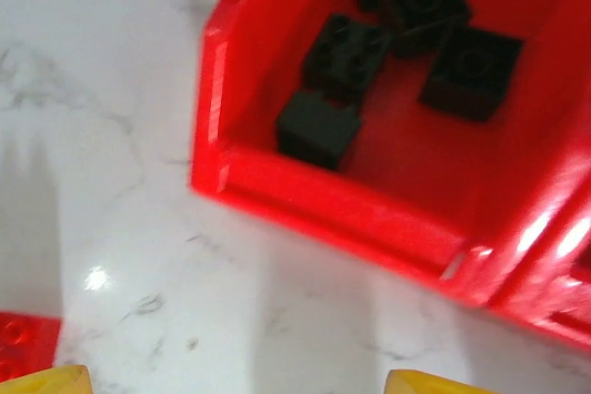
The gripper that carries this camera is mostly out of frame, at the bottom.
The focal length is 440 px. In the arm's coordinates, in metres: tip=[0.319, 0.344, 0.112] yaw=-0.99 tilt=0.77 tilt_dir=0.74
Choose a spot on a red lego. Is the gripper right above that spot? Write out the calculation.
Red lego: at (11, 345)
Spot straight below the gripper: (272, 380)
Error right in the image ≈ -0.107 m
Error up in the image ≈ 0.013 m
Image right, in the arm's axes = (cos(yaw), sin(yaw)) = (cos(-0.99), sin(-0.99)) = (0.549, -0.836)
Image up, in the arm's axes = (-sin(yaw), cos(yaw)) = (0.836, 0.549)
Move = error right × image right + error up × image up = -0.107 × (0.549, -0.836) + 0.013 × (0.836, 0.549) = (-0.048, 0.097) m
Goal = tip + move = (0.319, 0.344) + (-0.048, 0.097) = (0.271, 0.441) m
Distance to move = √((-0.048)² + 0.097²) = 0.108 m
Lined up (within 0.02 m)? 0.108 ≥ 0.02, so no
